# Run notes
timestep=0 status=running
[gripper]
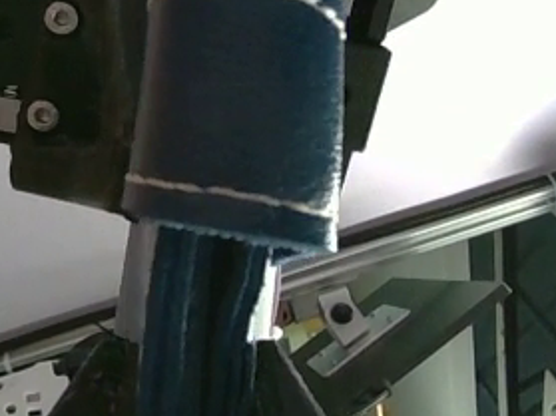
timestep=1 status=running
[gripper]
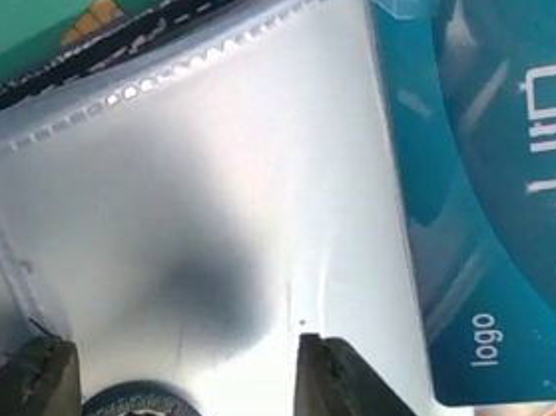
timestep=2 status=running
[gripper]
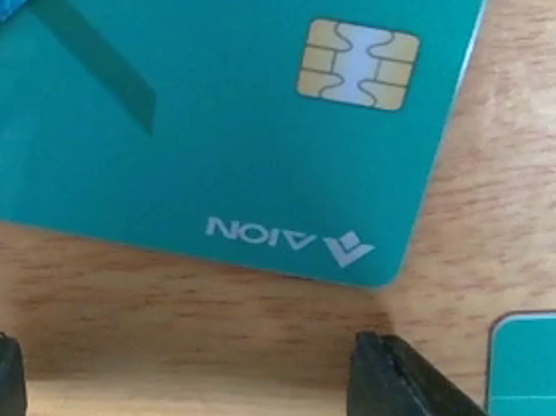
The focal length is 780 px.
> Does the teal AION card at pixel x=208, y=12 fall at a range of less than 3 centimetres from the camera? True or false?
False
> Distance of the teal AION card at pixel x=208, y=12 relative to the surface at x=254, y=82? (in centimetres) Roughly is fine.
Approximately 1 centimetre
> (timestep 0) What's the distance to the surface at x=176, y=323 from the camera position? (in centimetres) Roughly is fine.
Approximately 8 centimetres
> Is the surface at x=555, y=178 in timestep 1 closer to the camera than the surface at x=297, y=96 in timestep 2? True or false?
False
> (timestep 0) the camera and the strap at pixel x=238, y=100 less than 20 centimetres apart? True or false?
True
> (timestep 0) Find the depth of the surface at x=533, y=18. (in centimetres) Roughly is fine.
Approximately 80 centimetres
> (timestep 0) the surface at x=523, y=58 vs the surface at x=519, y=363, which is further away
The surface at x=519, y=363
